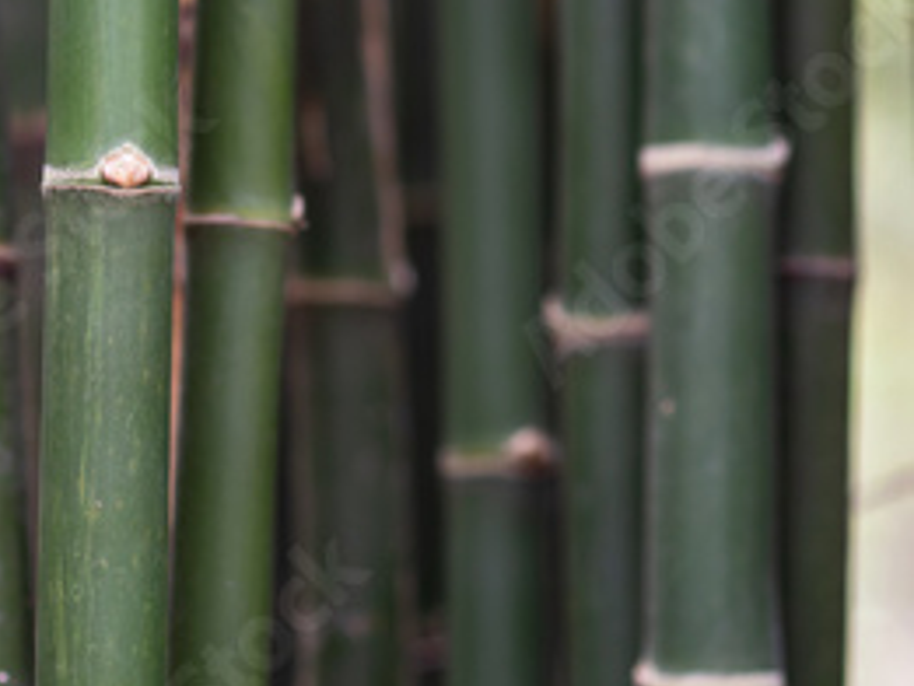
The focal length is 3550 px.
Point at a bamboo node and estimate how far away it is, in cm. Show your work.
Position in the image: (716, 159)
Opposite edges: (639, 162), (789, 155)
Size in the image = √((789 - 639)² + (162 - 155)²) = 150 px
Physical size ≈ 5.2 cm
Distance from the camera = focal length · physical size / size in the image = 3550 · 5.2 / 150 = 123.1 cm
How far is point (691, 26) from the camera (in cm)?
123.0
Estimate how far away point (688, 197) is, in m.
1.226
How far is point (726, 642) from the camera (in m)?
1.203
